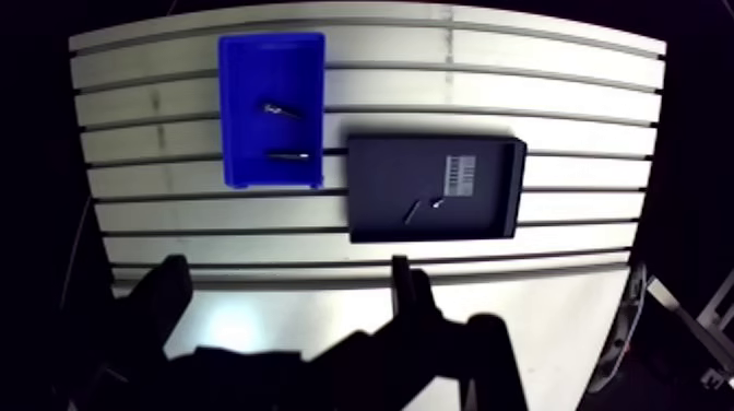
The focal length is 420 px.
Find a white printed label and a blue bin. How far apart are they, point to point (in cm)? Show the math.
White printed label: at (460, 163), depth ~ 49.1 cm
Blue bin: at (271, 63), depth ~ 43.6 cm
Offset across the image ~ 24.3 cm
Depth offset = 49.1 - 43.6 = 5.5 cm
Distance = sqrt(offset across the image**2 + depth offset**2) = sqrt(24.3**2 + 5.5**2) = 24.9 cm
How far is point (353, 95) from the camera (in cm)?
46.0
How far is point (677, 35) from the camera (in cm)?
128.6
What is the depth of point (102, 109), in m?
0.440
